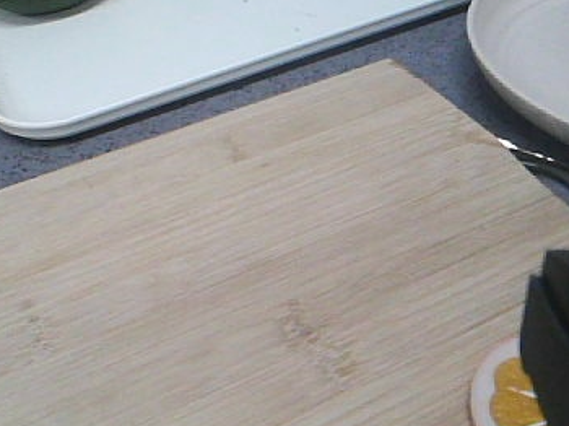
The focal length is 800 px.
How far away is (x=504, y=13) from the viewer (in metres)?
0.409

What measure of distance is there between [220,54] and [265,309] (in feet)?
0.604

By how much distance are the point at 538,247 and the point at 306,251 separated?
0.081m

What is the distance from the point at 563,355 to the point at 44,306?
216 mm

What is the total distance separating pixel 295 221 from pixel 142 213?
6.0 cm

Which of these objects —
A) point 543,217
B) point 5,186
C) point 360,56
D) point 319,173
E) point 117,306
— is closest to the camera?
point 117,306

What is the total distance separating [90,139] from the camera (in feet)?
1.209

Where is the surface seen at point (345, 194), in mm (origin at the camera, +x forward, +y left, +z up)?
(314, -24, 7)

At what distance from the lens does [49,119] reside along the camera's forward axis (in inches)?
14.92

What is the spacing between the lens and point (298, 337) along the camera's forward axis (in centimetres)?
26.5

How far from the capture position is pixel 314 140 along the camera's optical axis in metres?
0.339

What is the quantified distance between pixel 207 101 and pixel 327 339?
0.162 m

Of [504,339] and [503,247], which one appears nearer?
[504,339]

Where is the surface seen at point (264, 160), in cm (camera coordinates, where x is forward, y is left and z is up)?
(33.2, 0.8, 2.2)

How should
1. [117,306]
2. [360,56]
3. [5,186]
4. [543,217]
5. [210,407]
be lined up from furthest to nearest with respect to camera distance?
[360,56] → [5,186] → [543,217] → [117,306] → [210,407]

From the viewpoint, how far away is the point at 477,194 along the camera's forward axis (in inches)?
12.21

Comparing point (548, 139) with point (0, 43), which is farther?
point (0, 43)

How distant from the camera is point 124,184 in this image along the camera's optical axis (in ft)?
1.058

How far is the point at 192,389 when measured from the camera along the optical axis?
251 millimetres

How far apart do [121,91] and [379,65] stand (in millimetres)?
129

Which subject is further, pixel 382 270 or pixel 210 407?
pixel 382 270

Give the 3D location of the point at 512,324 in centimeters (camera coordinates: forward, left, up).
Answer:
(26.5, -7.2, -3.5)

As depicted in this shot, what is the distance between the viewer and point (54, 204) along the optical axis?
1.035ft
